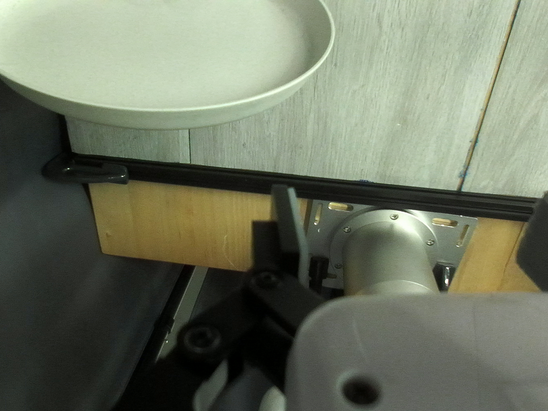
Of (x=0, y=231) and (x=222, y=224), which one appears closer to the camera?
(x=0, y=231)

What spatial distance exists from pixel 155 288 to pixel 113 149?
31.0 centimetres

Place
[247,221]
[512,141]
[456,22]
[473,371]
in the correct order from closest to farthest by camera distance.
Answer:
[473,371], [456,22], [512,141], [247,221]

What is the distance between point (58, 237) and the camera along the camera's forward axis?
0.495 meters

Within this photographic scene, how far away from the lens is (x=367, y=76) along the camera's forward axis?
16.65 inches

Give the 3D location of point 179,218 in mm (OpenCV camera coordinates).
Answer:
(-126, 17, 539)

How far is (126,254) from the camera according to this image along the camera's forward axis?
58.0cm

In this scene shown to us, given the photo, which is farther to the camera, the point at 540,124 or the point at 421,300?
the point at 540,124

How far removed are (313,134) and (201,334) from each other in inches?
15.21

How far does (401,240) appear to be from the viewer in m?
0.440

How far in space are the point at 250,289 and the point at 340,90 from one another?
0.367 metres

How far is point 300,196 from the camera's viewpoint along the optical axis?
487 millimetres

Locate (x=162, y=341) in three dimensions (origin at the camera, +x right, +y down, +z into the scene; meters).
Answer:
(-0.188, 0.229, 0.680)

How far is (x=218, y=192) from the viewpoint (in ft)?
1.680

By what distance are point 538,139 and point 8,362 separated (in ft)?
1.950

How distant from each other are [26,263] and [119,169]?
5.89 inches

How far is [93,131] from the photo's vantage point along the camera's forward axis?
488mm

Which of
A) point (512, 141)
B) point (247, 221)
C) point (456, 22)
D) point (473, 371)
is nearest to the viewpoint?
point (473, 371)

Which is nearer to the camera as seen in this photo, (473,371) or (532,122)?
(473,371)

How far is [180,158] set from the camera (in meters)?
0.494

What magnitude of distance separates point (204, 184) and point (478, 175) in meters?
0.307

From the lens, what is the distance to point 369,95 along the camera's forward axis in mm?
432

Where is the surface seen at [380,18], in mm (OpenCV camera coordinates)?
(100, -177, 396)
